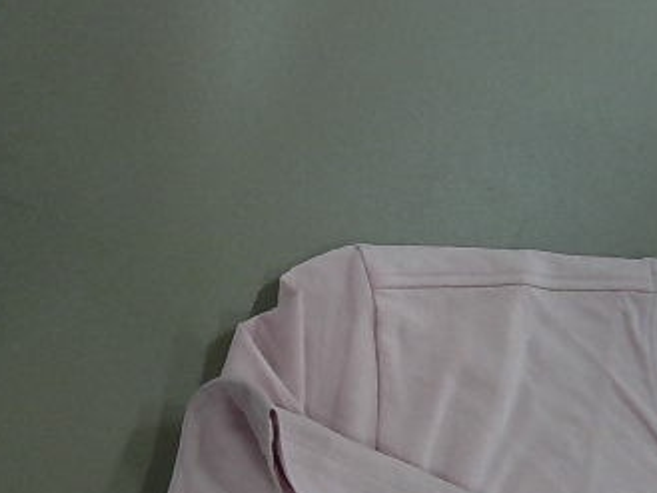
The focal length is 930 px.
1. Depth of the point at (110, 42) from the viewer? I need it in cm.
Approximately 30.9 centimeters.
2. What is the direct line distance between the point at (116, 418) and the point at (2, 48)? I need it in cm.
Straight line: 12.1 centimeters.
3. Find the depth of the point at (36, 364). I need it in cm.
26.5 centimeters from the camera.
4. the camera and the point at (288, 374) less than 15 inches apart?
Yes
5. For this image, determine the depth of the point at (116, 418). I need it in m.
It's 0.270 meters away.
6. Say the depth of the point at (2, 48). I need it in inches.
I'd estimate 11.5 inches.
